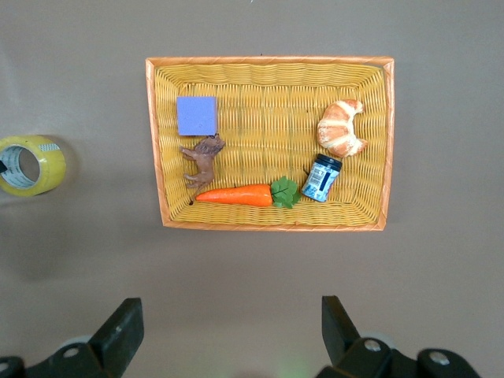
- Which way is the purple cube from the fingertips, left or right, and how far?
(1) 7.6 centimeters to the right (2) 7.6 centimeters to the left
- 2
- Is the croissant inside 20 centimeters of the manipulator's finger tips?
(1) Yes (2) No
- 2
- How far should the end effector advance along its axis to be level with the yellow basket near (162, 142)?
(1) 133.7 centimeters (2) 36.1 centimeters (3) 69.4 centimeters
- 2
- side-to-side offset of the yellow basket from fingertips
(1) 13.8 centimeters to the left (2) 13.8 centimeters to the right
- 1
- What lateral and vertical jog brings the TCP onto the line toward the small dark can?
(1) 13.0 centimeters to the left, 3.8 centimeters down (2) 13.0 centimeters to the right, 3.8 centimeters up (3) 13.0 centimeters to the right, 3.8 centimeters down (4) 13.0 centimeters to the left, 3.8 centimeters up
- 2
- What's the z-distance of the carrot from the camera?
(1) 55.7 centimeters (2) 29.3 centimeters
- 1
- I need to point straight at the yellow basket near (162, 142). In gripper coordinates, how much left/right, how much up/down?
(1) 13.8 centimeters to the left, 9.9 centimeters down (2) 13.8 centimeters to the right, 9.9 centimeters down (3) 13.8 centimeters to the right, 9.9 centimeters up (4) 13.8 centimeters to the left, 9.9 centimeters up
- 4
